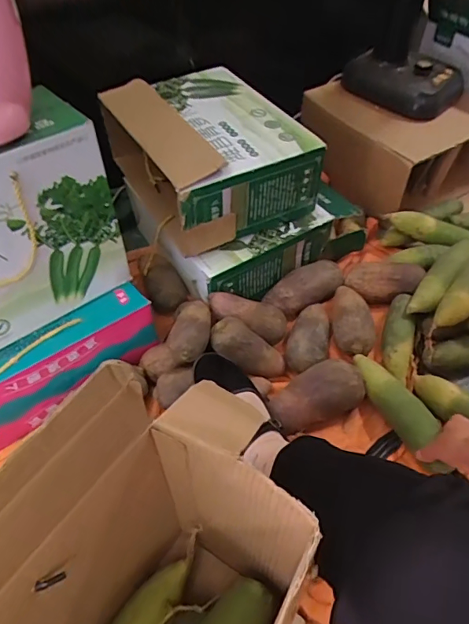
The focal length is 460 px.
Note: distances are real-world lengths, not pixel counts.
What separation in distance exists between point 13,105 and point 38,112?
0.184 feet

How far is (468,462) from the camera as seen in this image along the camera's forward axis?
0.529 metres

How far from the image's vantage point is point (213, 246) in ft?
2.630

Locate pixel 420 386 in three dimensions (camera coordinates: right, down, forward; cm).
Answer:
(30.3, 12.1, 75.0)

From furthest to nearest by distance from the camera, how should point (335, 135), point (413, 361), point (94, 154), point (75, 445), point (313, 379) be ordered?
point (335, 135)
point (413, 361)
point (313, 379)
point (94, 154)
point (75, 445)

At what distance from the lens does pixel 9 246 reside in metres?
0.579

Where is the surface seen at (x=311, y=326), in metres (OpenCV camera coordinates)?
(0.132, 0.025, 0.793)

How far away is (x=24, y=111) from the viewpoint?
52.4 centimetres

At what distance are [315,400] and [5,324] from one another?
0.460 metres

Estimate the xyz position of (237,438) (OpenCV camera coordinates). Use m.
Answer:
(0.002, 0.093, 0.338)

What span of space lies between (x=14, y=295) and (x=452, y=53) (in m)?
1.088

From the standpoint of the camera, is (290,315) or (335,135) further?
(335,135)

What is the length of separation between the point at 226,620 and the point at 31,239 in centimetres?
48.0

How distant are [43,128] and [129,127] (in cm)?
25.4

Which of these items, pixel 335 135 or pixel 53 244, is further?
pixel 335 135

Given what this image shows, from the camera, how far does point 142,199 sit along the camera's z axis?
954mm

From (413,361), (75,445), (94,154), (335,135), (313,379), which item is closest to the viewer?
(75,445)

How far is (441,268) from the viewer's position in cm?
83.4

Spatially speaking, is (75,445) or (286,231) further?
(286,231)

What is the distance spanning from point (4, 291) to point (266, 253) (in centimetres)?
41.9

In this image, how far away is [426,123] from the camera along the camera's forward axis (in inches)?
40.64

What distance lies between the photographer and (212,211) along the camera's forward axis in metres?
0.724

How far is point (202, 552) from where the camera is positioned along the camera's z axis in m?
0.510
